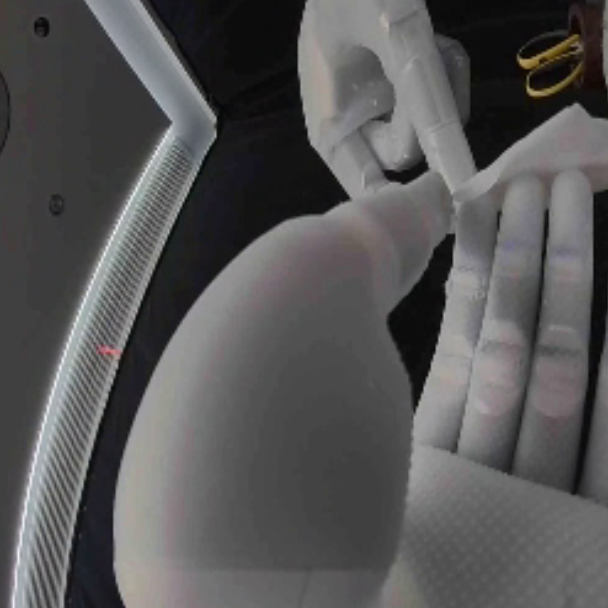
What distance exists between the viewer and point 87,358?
1.273 meters

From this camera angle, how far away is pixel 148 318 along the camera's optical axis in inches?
52.13

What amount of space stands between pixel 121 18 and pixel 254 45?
643 mm

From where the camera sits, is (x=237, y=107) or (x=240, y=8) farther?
(x=237, y=107)

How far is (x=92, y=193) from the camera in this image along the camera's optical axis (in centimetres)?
124.1

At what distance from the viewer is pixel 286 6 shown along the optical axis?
37.53 inches

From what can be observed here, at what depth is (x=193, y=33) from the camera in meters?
1.240

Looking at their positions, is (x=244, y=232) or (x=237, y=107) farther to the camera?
(x=237, y=107)

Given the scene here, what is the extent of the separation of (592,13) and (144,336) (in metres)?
1.490

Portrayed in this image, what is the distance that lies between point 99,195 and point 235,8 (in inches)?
31.23

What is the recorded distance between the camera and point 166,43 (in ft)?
4.240

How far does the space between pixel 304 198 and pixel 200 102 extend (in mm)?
866

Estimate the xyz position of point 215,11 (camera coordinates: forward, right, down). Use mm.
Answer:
(1100, -389, -886)

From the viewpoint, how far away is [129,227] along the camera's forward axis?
1.346 metres

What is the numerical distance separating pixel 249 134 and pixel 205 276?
0.517 m

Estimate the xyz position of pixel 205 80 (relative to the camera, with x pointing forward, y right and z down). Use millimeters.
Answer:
(1419, -494, -818)

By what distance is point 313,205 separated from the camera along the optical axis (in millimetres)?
909

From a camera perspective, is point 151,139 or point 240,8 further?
point 151,139

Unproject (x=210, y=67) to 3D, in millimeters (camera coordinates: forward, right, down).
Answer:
(1347, -454, -827)

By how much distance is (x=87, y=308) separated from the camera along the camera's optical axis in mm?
1264

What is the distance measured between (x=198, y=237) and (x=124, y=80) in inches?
26.64
